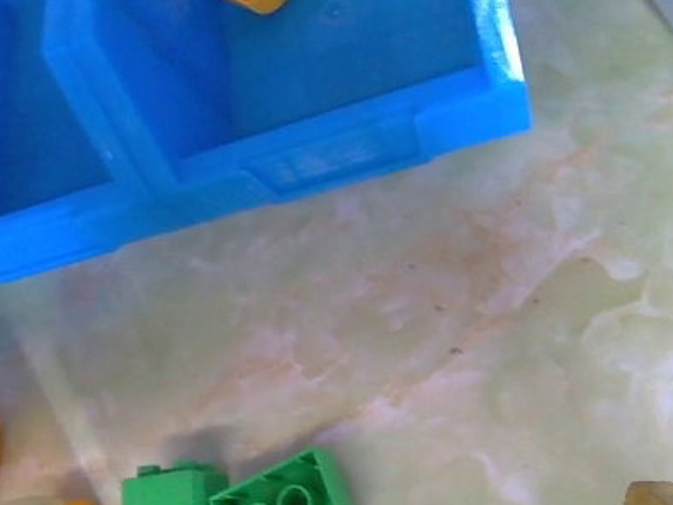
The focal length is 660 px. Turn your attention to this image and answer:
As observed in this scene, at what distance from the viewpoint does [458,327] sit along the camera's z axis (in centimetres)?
27.0

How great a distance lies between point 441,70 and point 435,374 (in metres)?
0.143

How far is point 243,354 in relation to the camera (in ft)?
0.977

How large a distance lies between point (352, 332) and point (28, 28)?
31.1cm

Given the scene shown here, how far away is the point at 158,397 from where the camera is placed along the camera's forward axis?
0.305m

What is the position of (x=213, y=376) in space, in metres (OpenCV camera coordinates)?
(-0.056, 0.056, 0.299)

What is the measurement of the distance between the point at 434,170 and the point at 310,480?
0.469 feet

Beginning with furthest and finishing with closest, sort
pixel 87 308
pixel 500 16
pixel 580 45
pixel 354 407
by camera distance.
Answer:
pixel 87 308, pixel 580 45, pixel 354 407, pixel 500 16

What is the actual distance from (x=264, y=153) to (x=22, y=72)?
9.41 inches

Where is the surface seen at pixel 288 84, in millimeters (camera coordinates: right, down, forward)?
(-25, -86, 340)

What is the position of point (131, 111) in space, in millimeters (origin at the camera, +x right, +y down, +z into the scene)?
(-78, -54, 253)

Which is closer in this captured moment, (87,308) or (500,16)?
(500,16)

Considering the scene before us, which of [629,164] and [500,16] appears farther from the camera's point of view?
[629,164]

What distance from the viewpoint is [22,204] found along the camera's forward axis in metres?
0.374

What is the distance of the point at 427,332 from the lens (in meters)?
0.273

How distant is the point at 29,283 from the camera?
35.6 cm

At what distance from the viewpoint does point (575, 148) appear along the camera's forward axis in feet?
0.919

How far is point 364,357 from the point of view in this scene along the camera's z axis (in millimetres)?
278

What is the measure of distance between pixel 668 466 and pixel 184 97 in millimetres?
242

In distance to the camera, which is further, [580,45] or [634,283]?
[580,45]

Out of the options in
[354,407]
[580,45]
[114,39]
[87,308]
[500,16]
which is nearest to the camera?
[500,16]

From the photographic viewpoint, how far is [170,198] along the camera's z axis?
0.278m

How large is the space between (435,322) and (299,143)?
0.091 meters
